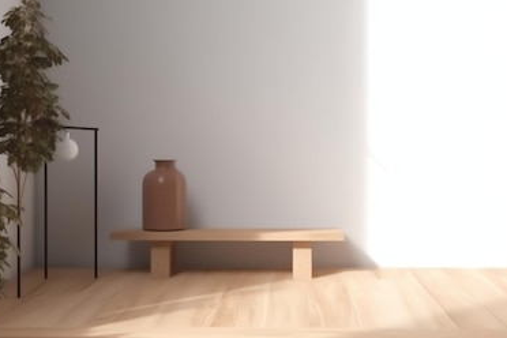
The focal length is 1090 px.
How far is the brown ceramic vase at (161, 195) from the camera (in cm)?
536.3
